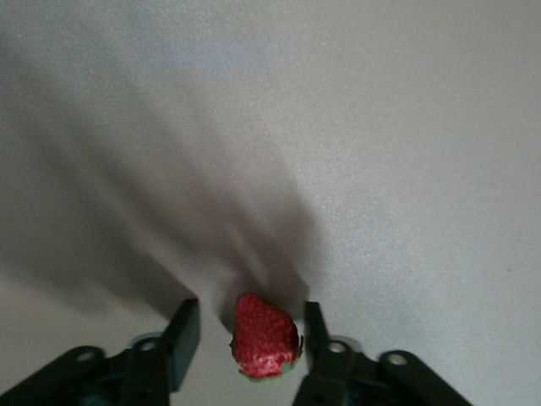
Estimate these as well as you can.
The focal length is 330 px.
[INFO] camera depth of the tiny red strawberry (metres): 0.136
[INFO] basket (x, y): No basket in view
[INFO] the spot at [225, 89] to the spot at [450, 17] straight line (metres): 0.092
